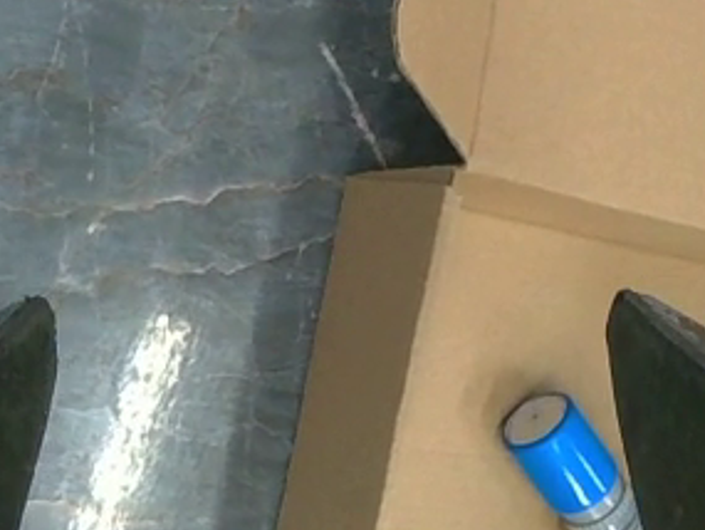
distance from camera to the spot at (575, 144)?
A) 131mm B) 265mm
B
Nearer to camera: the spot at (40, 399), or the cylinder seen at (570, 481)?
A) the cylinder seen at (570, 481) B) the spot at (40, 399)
B
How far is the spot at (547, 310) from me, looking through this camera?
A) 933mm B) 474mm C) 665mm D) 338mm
D
